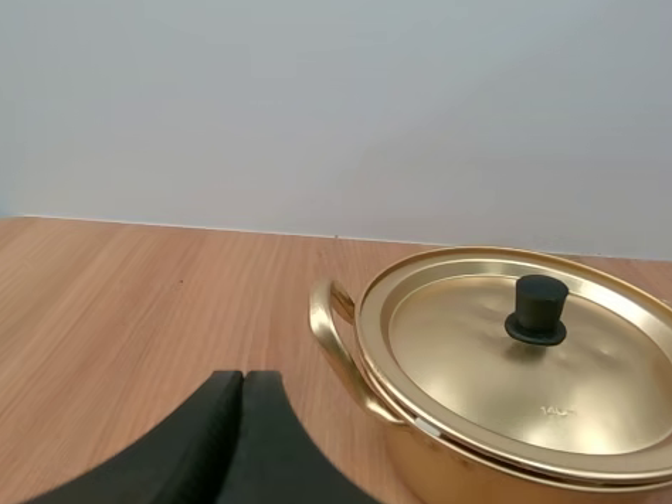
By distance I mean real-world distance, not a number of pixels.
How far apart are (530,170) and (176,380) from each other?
1.081 feet

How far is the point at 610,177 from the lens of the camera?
0.47 metres

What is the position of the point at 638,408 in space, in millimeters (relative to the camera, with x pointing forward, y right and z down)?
(233, 125, 65)

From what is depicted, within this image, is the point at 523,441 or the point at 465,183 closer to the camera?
the point at 523,441

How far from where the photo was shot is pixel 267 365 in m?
0.34

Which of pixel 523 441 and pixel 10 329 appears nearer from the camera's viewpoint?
pixel 523 441

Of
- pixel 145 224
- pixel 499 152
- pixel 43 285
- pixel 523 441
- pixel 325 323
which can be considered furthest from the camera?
pixel 145 224

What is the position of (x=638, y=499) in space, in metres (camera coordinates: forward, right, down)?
(0.216, 0.116, 0.095)

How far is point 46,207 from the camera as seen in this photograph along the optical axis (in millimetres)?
508

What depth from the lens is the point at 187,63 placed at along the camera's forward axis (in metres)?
0.44

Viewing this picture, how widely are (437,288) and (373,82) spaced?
203 millimetres

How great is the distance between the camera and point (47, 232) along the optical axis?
1.580 feet

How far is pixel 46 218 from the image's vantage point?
0.51 m

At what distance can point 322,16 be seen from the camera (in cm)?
41.5

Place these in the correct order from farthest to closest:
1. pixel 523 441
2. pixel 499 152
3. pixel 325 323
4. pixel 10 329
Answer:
pixel 499 152, pixel 10 329, pixel 325 323, pixel 523 441

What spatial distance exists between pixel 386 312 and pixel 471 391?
6.4 centimetres

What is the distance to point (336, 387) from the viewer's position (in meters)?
0.33

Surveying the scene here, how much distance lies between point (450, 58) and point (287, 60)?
0.413 feet

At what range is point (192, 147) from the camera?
473 millimetres

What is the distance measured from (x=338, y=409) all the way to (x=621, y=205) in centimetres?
32.1

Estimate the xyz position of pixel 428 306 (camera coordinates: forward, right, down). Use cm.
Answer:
(29.1, 4.8, 2.9)

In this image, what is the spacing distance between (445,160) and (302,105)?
0.420 ft
